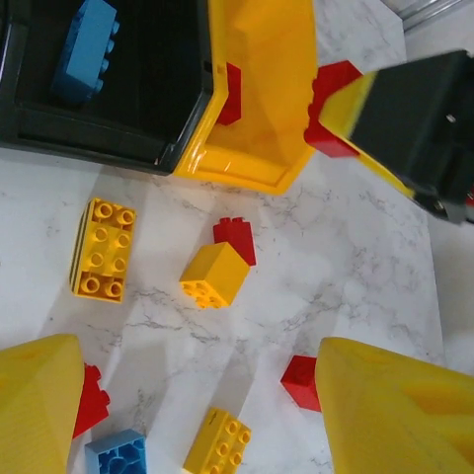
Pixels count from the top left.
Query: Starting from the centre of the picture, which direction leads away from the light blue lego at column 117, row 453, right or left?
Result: Right.
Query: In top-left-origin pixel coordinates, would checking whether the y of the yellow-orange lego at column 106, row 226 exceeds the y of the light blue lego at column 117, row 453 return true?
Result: No.
